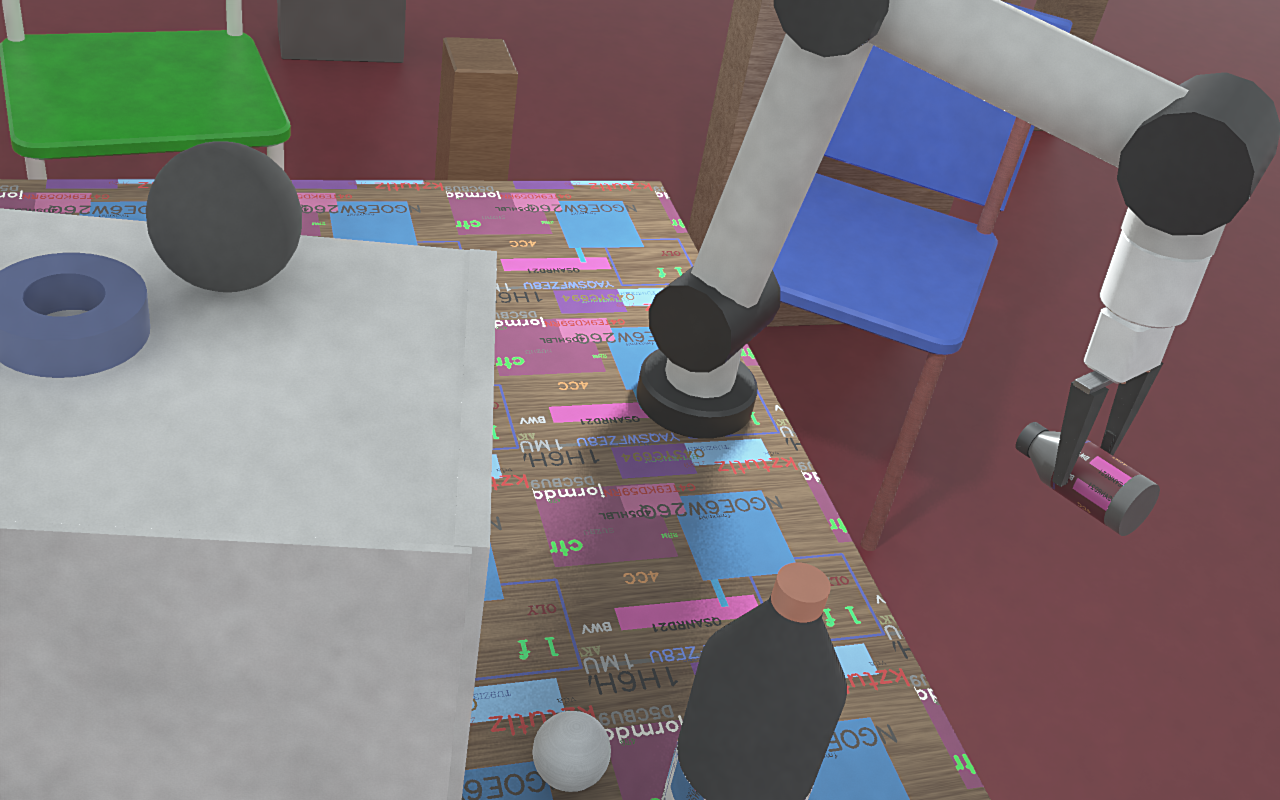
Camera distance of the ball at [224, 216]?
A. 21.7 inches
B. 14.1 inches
A.

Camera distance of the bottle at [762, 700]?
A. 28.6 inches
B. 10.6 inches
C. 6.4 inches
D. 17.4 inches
A.

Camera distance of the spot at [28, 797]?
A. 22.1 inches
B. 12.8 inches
A.

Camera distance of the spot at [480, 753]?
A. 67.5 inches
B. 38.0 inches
B.

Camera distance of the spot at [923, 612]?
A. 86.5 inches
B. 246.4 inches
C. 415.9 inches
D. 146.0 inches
A.

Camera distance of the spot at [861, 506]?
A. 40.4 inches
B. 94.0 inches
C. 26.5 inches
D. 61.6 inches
B.

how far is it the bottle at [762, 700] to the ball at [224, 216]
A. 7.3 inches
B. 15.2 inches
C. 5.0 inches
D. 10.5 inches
B.

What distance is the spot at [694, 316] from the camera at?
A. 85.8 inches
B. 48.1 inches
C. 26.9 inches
B.

